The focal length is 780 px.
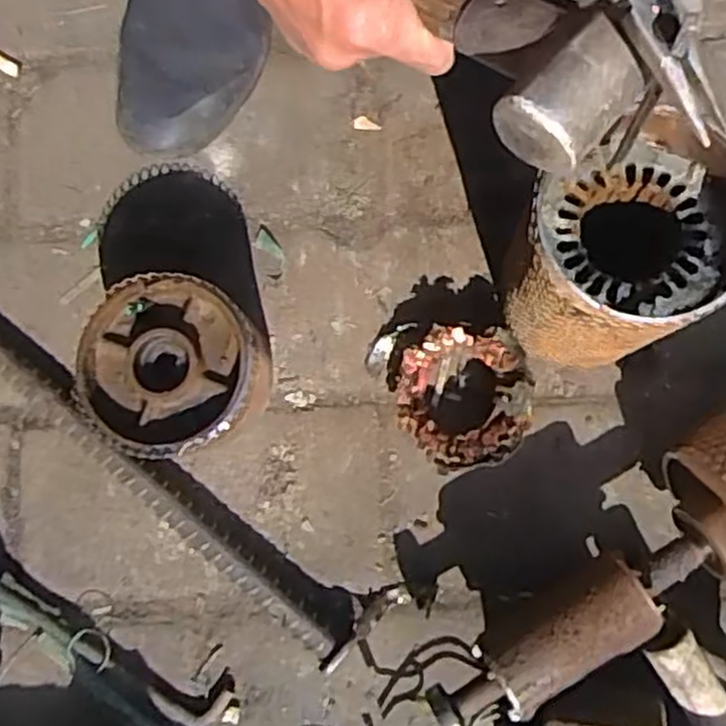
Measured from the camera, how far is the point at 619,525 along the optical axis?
0.499 meters

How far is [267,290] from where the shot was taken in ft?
1.719

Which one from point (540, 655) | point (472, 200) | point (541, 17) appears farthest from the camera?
point (472, 200)

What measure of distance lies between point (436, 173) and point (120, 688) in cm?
39.0

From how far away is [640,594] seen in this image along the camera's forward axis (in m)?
0.418

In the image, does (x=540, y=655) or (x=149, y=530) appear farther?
(x=149, y=530)

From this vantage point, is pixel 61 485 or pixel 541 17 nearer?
pixel 541 17

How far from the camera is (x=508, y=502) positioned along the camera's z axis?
50.3 centimetres

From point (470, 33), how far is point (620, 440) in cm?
29.0

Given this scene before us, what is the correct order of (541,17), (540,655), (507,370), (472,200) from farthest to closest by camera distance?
(472,200) → (507,370) → (540,655) → (541,17)

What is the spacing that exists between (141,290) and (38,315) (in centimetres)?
12.4

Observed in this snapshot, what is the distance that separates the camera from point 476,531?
1.649 ft

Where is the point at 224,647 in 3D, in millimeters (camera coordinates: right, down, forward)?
(-87, 179, 505)

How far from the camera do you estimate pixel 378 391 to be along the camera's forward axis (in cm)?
51.6

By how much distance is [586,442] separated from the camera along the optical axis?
0.506 metres

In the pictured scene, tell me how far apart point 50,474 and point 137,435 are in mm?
120

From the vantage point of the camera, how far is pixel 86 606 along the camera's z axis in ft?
1.674

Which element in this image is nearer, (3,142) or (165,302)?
(165,302)

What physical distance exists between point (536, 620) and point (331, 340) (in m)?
0.221

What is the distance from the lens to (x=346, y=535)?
0.505 m

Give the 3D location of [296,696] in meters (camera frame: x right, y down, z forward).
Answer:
(-0.041, 0.207, 0.499)

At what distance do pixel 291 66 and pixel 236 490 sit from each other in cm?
29.5

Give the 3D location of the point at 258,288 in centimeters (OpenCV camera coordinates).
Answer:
(-7.0, -5.1, 52.4)
